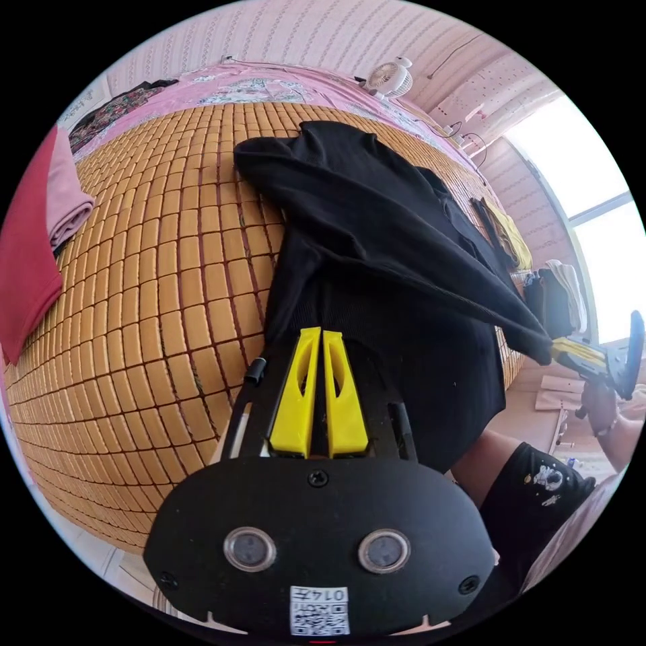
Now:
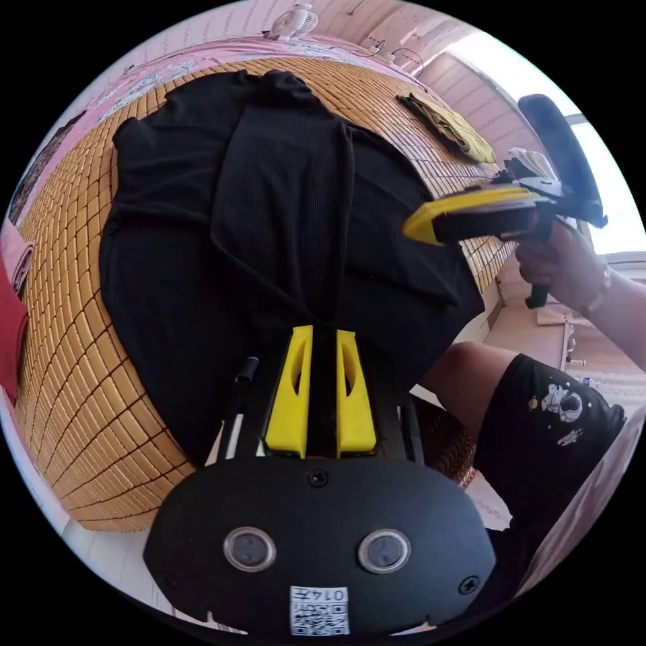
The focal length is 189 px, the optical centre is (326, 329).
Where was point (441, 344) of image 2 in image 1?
[477, 433]
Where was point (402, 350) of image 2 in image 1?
[457, 438]
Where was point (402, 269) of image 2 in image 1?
[470, 382]
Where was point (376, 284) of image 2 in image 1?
[456, 393]
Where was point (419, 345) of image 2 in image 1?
[466, 435]
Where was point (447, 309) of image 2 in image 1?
[485, 409]
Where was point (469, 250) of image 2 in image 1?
[503, 359]
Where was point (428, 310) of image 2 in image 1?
[475, 410]
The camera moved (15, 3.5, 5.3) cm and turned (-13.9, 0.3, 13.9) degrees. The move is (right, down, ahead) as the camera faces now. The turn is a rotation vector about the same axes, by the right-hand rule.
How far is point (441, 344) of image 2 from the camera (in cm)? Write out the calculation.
Same point in image 1: (477, 433)
Lens distortion: too large to triangulate
Estimated depth ≈ 22.8 cm
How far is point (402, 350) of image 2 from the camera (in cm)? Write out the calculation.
Same point in image 1: (457, 438)
Lens distortion: too large to triangulate
Estimated depth ≈ 20.4 cm
